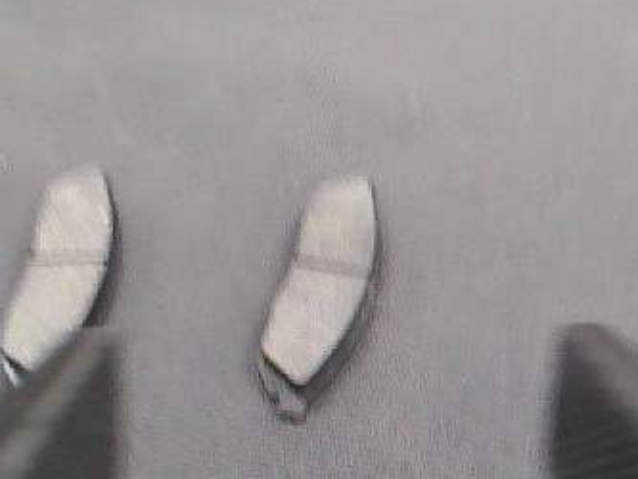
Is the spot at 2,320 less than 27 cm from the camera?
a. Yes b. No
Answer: b
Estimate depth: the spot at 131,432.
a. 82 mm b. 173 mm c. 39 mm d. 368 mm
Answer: d
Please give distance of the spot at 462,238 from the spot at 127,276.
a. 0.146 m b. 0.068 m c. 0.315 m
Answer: a
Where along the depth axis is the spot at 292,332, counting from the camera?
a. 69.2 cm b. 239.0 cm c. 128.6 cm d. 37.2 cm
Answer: d
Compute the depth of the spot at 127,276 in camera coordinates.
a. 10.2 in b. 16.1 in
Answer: b
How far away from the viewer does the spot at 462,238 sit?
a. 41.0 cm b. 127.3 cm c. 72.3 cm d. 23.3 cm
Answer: a
